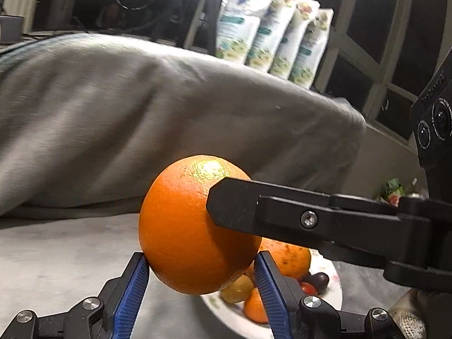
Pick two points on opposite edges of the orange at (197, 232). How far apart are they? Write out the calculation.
True span ≈ 6.7 cm
Opposite edges: (184, 158), (209, 292)
Apparent span = sqrt((209 - 184)^2 + (292 - 158)^2) = 136 px
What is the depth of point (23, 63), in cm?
14.5
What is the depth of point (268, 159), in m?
0.34
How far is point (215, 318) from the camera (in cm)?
20.4
